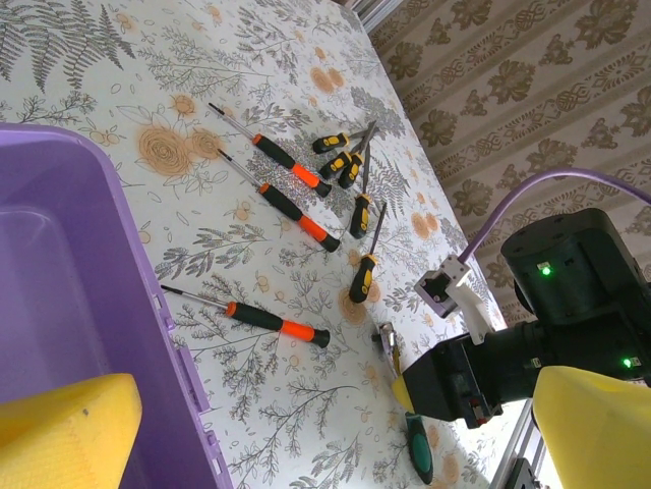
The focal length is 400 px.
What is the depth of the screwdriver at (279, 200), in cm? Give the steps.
Actual span ≈ 14.5 cm
Opposite edges: (218, 149), (336, 249)
Apparent span = √((336 − 218)² + (249 − 149)²) = 155 px
Depth = focal length × actual span / apparent span = 400 × 14.5 / 155 = 37.4 cm
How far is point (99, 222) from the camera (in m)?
0.201
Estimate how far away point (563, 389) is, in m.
0.082
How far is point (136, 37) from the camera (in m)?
0.330
